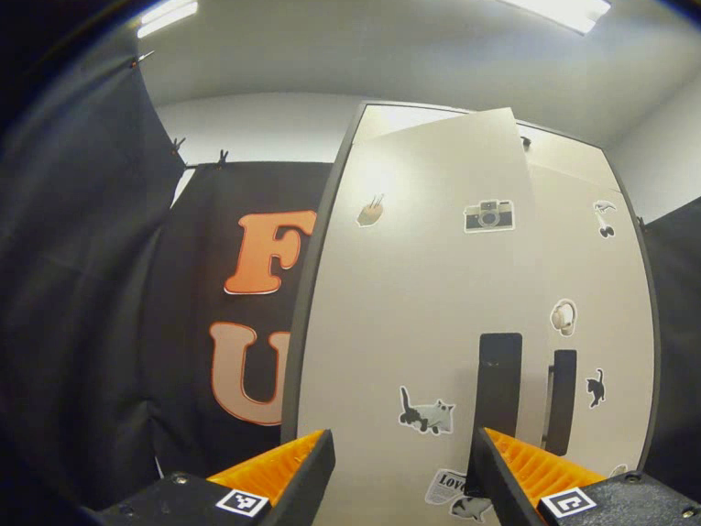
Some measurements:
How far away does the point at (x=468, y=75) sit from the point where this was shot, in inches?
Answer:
72.9
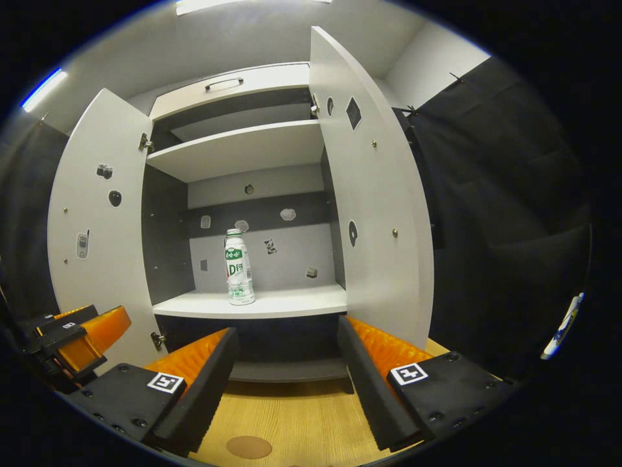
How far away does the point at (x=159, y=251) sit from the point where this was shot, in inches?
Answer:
18.3
